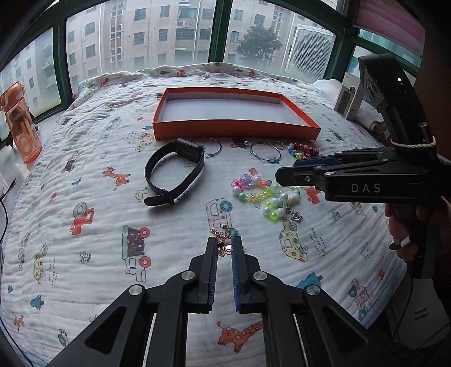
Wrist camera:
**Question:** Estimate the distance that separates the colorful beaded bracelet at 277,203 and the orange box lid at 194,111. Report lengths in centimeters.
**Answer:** around 25.1 cm

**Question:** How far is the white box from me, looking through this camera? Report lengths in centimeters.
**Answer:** around 41.0 cm

